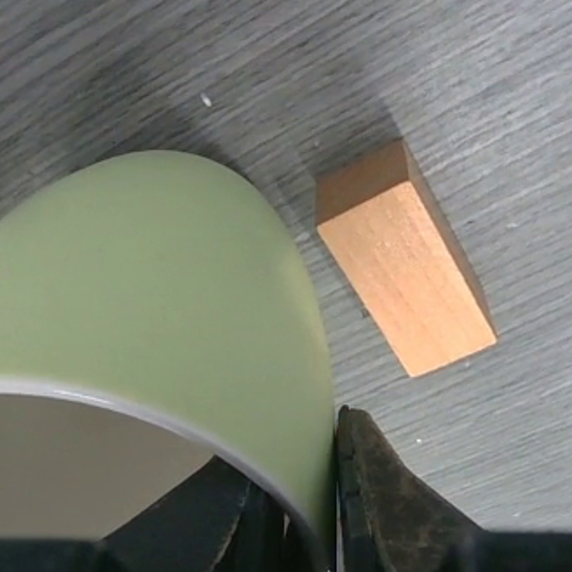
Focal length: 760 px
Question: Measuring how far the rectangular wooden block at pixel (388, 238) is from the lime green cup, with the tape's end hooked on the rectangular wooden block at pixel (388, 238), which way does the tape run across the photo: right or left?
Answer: left

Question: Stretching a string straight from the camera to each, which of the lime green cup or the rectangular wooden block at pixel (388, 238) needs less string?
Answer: the lime green cup

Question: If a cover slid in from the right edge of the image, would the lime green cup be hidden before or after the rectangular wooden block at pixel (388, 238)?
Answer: after

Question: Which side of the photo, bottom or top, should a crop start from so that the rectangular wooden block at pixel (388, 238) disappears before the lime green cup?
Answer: top

